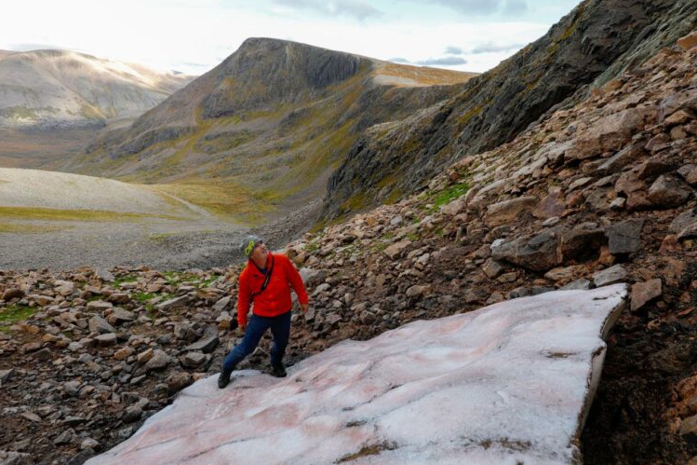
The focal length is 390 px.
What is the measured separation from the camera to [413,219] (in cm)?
1436

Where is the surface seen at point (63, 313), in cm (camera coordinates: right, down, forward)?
(-793, 226, 1098)

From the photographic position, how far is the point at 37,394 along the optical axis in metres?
8.13

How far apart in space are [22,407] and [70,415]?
1019 millimetres

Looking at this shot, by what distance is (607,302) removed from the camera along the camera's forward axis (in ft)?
16.1

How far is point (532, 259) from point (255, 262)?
18.2 feet

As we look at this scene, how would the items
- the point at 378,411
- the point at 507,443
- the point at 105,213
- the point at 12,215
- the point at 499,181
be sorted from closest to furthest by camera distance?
the point at 507,443
the point at 378,411
the point at 499,181
the point at 12,215
the point at 105,213

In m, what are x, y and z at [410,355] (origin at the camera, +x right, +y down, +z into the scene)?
(0.98, 1.91, 5.95)

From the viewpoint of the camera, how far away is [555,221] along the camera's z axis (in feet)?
28.3

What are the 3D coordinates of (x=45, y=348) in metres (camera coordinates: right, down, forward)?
(-7.32, 2.81, 9.51)

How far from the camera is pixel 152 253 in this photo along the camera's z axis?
40299 millimetres

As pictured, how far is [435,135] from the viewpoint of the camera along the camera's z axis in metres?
40.2

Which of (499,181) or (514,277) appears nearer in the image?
(514,277)

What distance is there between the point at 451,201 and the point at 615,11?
2279 centimetres

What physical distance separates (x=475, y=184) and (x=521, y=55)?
27.9 m

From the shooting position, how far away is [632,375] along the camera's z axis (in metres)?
4.20

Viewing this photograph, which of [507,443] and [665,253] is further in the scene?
[665,253]

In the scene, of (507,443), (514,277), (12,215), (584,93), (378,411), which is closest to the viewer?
(507,443)

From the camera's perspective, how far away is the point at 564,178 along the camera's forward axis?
32.4 ft

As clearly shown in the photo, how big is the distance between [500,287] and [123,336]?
9.68m

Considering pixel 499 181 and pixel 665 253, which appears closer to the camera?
pixel 665 253

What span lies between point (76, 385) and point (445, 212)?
34.5ft

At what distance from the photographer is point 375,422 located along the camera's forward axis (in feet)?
13.2
